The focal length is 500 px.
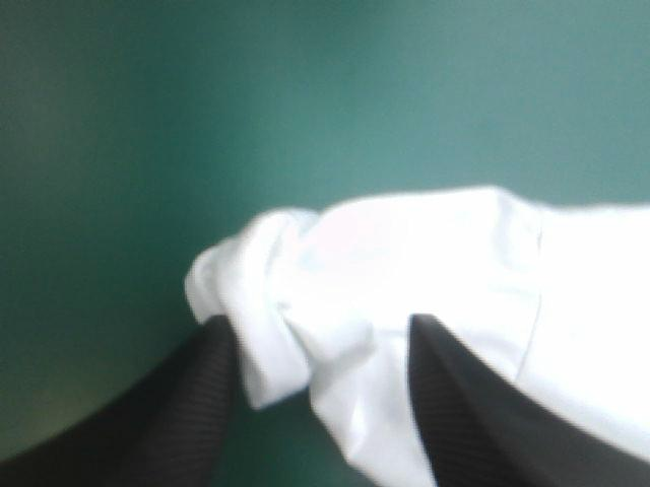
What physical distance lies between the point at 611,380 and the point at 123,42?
9.27 inches

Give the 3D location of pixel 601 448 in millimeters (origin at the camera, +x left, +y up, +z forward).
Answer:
(-37, -31, 67)

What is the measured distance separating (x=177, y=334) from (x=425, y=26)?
167 mm

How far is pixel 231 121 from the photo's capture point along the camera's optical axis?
0.691ft

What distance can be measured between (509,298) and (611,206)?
6.3 centimetres

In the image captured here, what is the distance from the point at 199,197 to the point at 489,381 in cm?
14.5

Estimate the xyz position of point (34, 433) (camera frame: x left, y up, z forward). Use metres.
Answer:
(0.102, -0.077, 0.181)

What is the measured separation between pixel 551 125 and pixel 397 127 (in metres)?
0.066

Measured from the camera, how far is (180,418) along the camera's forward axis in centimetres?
8.0

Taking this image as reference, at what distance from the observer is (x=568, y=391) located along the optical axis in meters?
0.183

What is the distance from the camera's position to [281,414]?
188 millimetres

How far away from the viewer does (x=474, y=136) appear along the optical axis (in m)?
0.214

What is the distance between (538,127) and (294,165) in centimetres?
10.6

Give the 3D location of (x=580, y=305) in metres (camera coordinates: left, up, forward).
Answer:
(-0.098, -0.033, 0.191)

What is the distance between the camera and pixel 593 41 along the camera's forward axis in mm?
225

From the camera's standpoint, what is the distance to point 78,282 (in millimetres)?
193

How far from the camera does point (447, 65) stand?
0.220 metres

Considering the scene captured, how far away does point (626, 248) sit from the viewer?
20.0 centimetres
